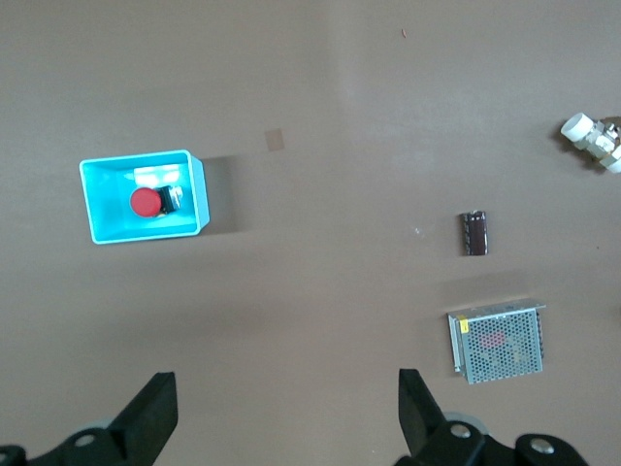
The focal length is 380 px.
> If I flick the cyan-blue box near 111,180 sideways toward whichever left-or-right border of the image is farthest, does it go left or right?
Right.
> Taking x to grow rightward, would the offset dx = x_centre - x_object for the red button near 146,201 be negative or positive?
Positive.
